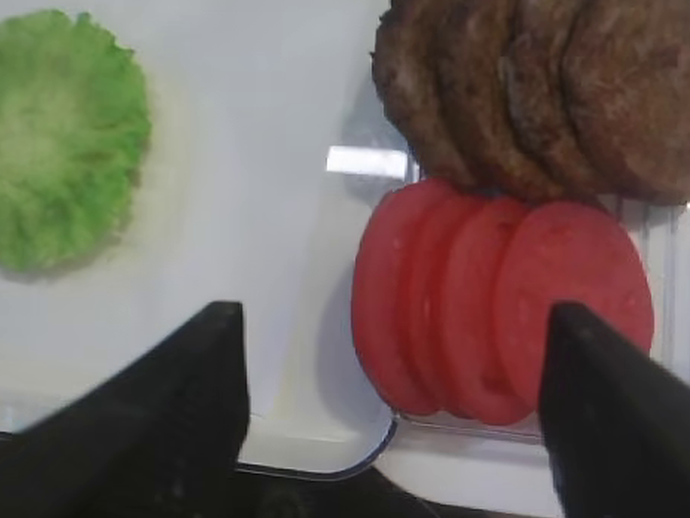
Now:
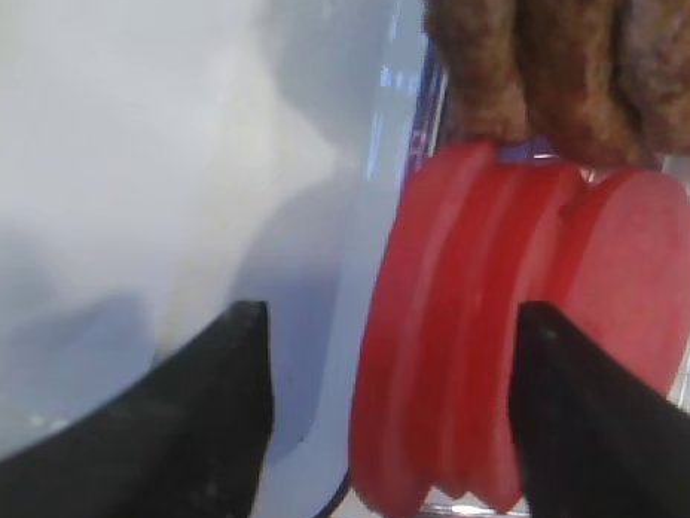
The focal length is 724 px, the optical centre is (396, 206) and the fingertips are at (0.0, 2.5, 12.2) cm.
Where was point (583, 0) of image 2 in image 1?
[470, 93]
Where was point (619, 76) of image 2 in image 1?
[518, 137]
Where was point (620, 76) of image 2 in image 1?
[519, 137]
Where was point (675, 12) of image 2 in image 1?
[532, 95]
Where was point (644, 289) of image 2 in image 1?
[584, 274]
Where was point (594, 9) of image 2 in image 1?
[479, 98]
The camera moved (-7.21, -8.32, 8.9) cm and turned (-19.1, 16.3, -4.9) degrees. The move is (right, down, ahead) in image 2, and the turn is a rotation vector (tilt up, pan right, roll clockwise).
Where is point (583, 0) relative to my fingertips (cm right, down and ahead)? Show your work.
Match in image 1: (470, 93)
Lens distortion: small
Corrected for the turn = (470, 93) rotated by (19.1, -16.3, 4.9) degrees = (279, -184)
Disparity in x = 279 − 583 = -304 px
Pixels from centre = 279 − 396 = -117 px
Depth = (focal length × move right − pixels from centre × move ahead) ÷ disparity = (724 × (-7.21) − (-117) × 8.9) ÷ (-304) = (-5220.04 − (-1041.3)) ÷ (-304) = -4178.74 ÷ (-304) = 13.7 cm
Right of the camera = (x − centre x) × depth ÷ focal length = (583 − 396) × 13.7 ÷ 724 = 3.5 cm
Down from the camera = (y − centre y) × depth ÷ focal length = (0 − 206) × 13.7 ÷ 724 = -3.9 cm
Offset = (right, down, depth) − fingertips = (3.5, -3.9, 13.7) − (0.0, 2.5, 12.2) = (3.5, -6.4, 1.5) cm
Would the fingertips close on that exact spot? no
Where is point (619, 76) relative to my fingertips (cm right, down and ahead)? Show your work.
Match in image 1: (518, 137)
Lens distortion: small
Corrected for the turn = (518, 137) rotated by (19.1, -16.3, 4.9) degrees = (327, -121)
Disparity in x = 327 − 619 = -292 px
Pixels from centre = 327 − 396 = -69 px
Depth = (focal length × move right − pixels from centre × move ahead) ÷ disparity = (724 × (-7.21) − (-69) × 8.9) ÷ (-292) = (-5220.04 − (-614.1)) ÷ (-292) = -4605.94 ÷ (-292) = 15.8 cm
Right of the camera = (x − centre x) × depth ÷ focal length = (619 − 396) × 15.8 ÷ 724 = 4.9 cm
Down from the camera = (y − centre y) × depth ÷ focal length = (76 − 206) × 15.8 ÷ 724 = -2.8 cm
Offset = (right, down, depth) − fingertips = (4.9, -2.8, 15.8) − (0.0, 2.5, 12.2) = (4.9, -5.3, 3.6) cm
Would the fingertips close on that exact spot? no
